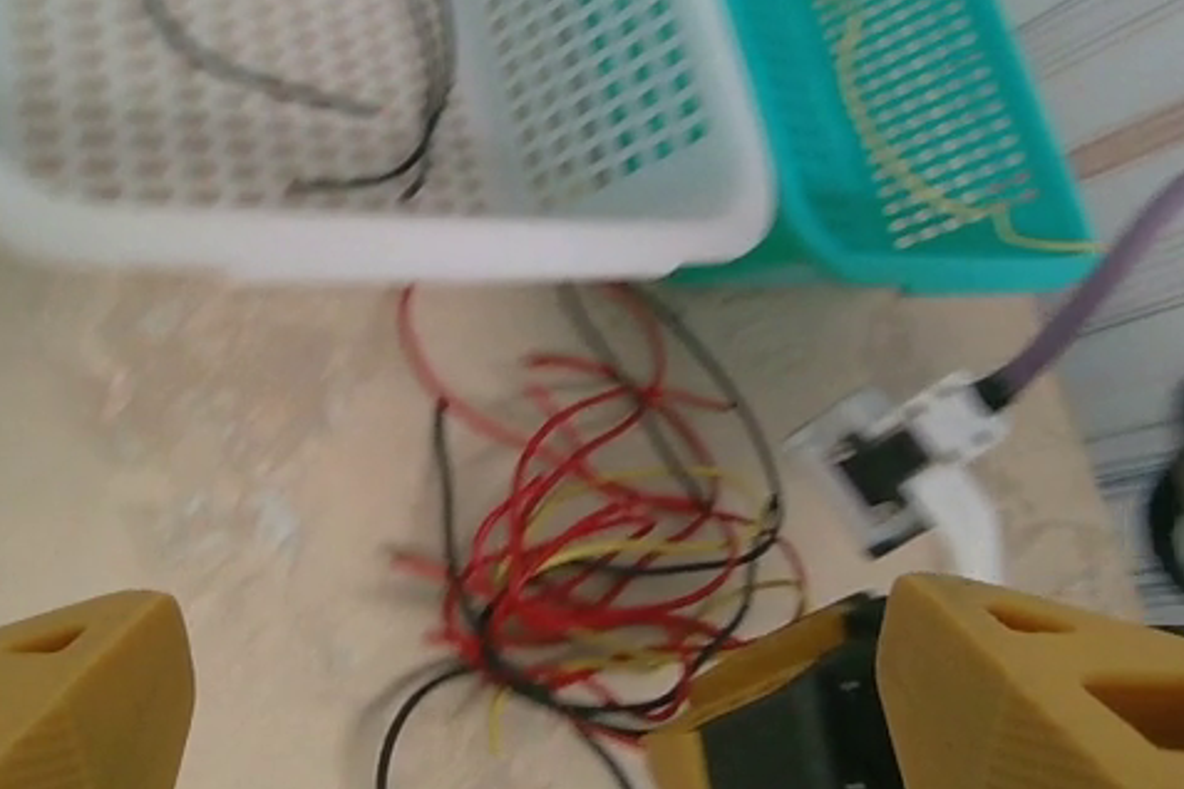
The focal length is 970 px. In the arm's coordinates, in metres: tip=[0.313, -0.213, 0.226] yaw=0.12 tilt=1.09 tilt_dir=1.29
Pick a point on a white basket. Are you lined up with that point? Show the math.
White basket: pixel (604, 152)
Spot straight below the gripper: (26, 724)
Error right in the picture ≈ 0.149 m
Error up in the picture ≈ 0.209 m
Picture right, in the arm's axes = (cos(yaw), sin(yaw)) = (cos(0.12), sin(0.12)) = (0.993, 0.120)
Picture up, in the arm's axes = (-sin(yaw), cos(yaw)) = (-0.120, 0.993)
Move = error right × picture right + error up × picture up = 0.149 × (0.993, 0.120) + 0.209 × (-0.120, 0.993) = (0.123, 0.225) m
Target = tip + move = (0.313, -0.213) + (0.123, 0.225) = (0.436, 0.012) m
Distance to move = √(0.123² + 0.225²) = 0.256 m
Lined up (within 0.02 m)? 0.256 ≥ 0.02, so no
